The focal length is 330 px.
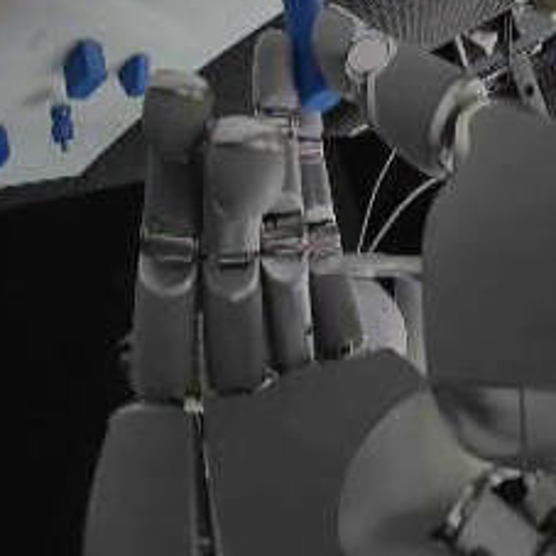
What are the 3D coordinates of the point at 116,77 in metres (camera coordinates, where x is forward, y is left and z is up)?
(0.193, 0.113, 0.096)

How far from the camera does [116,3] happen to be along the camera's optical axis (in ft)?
0.420

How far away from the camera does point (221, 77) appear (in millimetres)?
276

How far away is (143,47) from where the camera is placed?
174mm

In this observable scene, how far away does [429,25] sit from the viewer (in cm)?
35.3

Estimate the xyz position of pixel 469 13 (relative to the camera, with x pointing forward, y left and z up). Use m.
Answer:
(0.350, -0.271, 0.304)

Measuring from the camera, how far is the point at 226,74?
0.276 meters

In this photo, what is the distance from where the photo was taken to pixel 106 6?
12.7 cm

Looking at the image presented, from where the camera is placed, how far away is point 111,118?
0.253 m

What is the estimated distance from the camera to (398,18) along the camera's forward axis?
29.6 centimetres

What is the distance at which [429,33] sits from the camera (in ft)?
1.270
